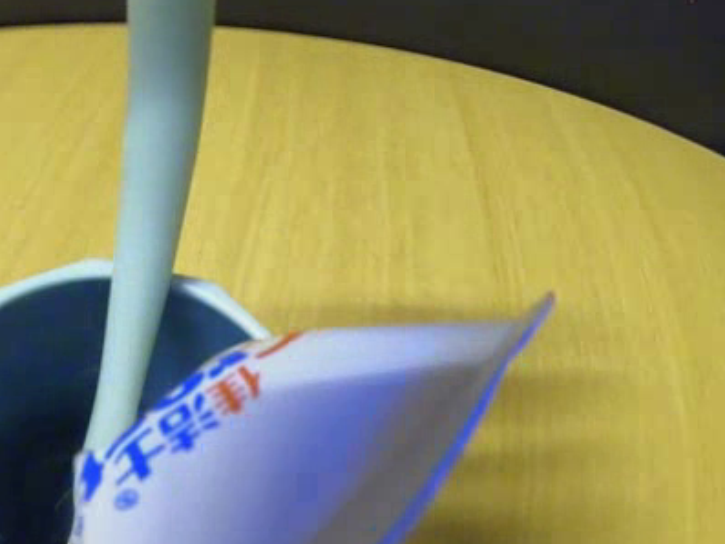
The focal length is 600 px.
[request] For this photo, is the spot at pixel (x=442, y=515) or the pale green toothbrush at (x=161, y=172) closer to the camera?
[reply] the pale green toothbrush at (x=161, y=172)
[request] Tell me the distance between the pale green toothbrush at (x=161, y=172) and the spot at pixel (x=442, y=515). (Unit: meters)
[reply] 0.169 meters
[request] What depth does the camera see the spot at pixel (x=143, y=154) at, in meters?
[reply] 0.093 meters
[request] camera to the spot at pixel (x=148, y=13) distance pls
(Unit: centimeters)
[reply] 8.3 centimeters
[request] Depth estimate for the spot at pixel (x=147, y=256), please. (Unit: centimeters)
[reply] 10.0 centimeters
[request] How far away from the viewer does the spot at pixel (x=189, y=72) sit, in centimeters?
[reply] 9.0 centimeters
